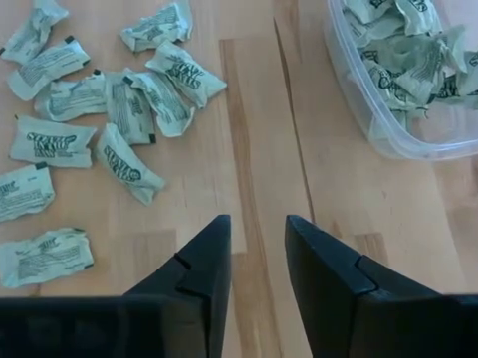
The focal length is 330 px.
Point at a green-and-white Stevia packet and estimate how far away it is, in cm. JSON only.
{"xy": [172, 63], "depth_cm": 22.7}
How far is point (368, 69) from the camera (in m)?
0.19
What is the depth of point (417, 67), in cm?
18.9
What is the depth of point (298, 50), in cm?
23.6
